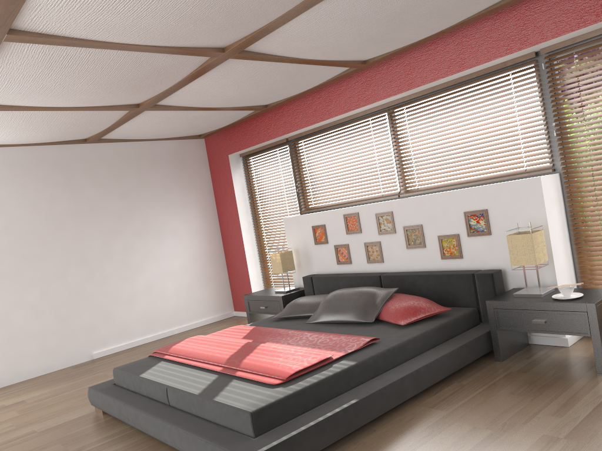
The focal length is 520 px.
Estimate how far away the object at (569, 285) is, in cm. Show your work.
Opposite edges: (550, 287), (583, 283)
Physical size ≈ 20.6 cm
Apparent size = sqrt((583 - 550)^2 + (287 - 283)^2) = 33 px
Distance from the camera = focal length * physical size / apparent size = 520 * 20.6 / 33 = 324.6 cm
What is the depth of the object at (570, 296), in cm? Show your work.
Opposite edges: (551, 297), (583, 295)
Physical size ≈ 20.4 cm
Apparent size = sqrt((583 - 551)^2 + (297 - 295)^2) = 32 px
Distance from the camera = focal length * physical size / apparent size = 520 * 20.4 / 32 = 331.5 cm
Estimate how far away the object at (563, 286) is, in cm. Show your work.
Opposite edges: (548, 288), (583, 284)
Physical size ≈ 22.4 cm
Apparent size = sqrt((583 - 548)^2 + (288 - 284)^2) = 35 px
Distance from the camera = focal length * physical size / apparent size = 520 * 22.4 / 35 = 332.8 cm
